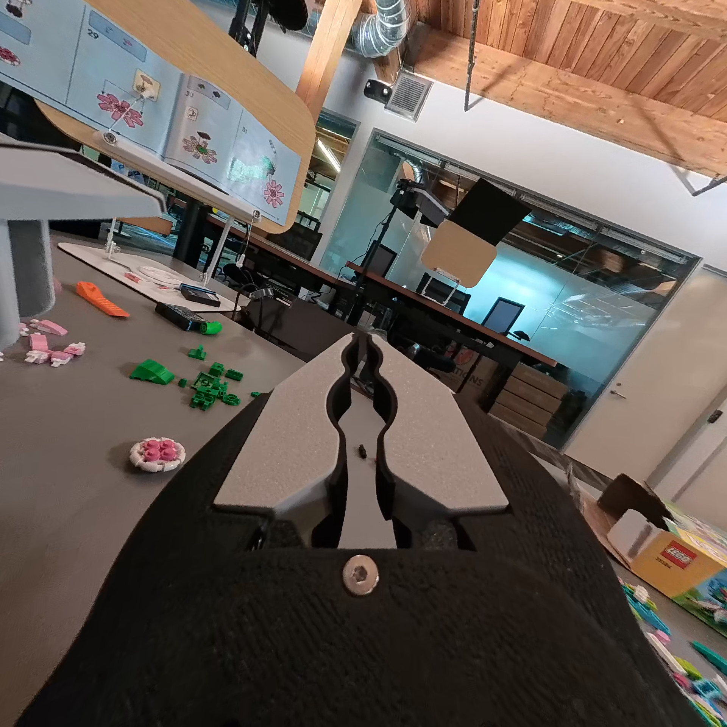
1. distance from camera to the orange brick separator near column 102, row 299?
The orange brick separator near column 102, row 299 has a depth from the camera of 0.3 m.
2. distance from camera to the open instruction booklet near column 157, row 118?
The open instruction booklet near column 157, row 118 has a depth from the camera of 0.4 m.
3. distance from camera to the Lego box near column 677, row 559?
The Lego box near column 677, row 559 has a depth from the camera of 0.3 m.
4. distance from camera to the spot at column 556, row 244?
The spot at column 556, row 244 has a depth from the camera of 3.4 m.
